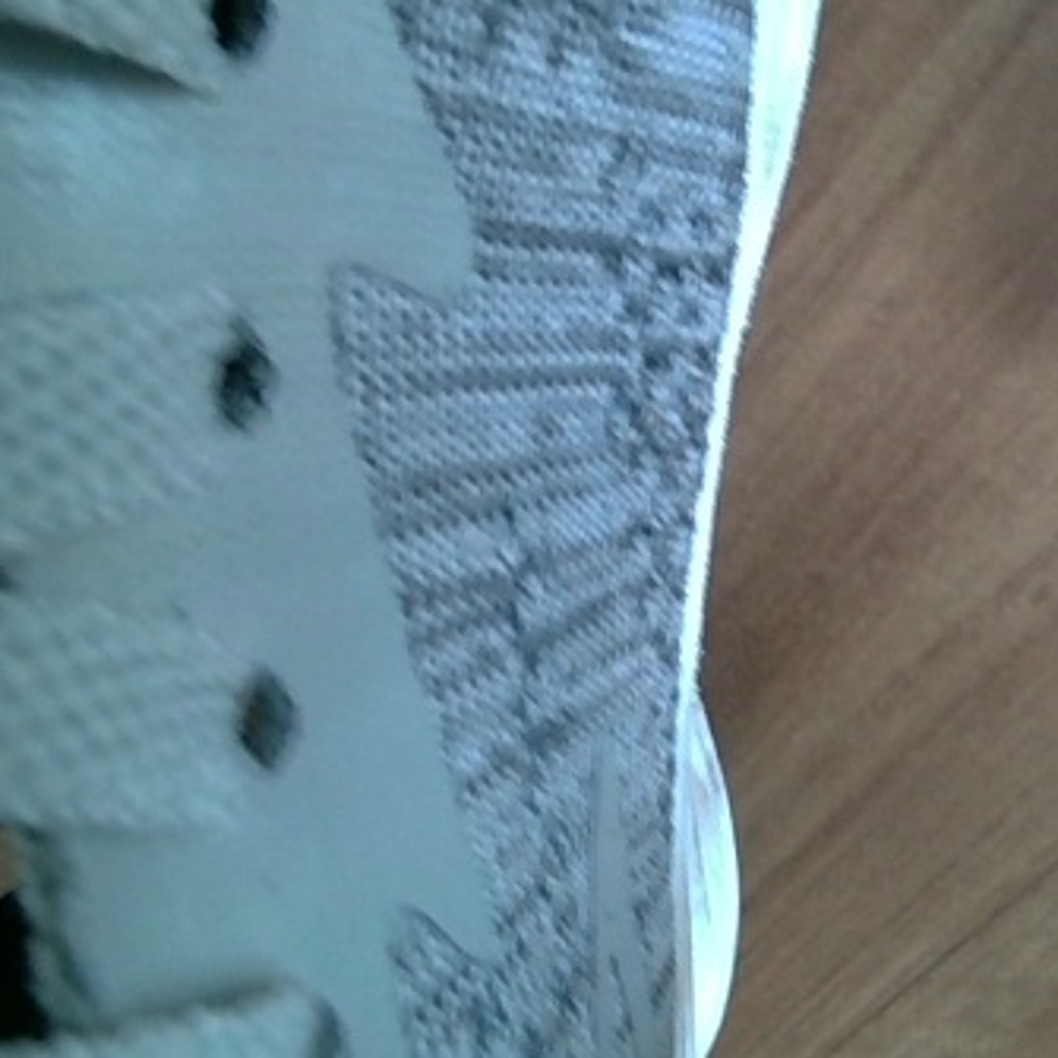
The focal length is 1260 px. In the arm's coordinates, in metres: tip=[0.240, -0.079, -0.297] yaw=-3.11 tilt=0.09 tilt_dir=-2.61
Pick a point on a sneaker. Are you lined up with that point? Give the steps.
Sneaker: at (219, 156)
Spot straight below the gripper: (704, 512)
Offset right in the picture ≈ -0.029 m
Offset up in the picture ≈ 0.055 m
Picture right, in the arm's axes = (cos(yaw), sin(yaw)) = (cos(-3.11), sin(-3.11)) = (-1.000, -0.032)
Picture up, in the arm's axes = (-sin(yaw), cos(yaw)) = (0.032, -1.000)
Move = offset right × picture right + offset up × picture up = -0.029 × (-1.000, -0.032) + 0.055 × (0.032, -1.000) = (0.031, -0.054) m
New position = tip + move = (0.240, -0.079) + (0.031, -0.054) = (0.271, -0.133) m
Length of the move = √(0.031² + (-0.054)²) = 0.062 m
Lined up (within 0.02 m)? 0.062 ≥ 0.02, so no
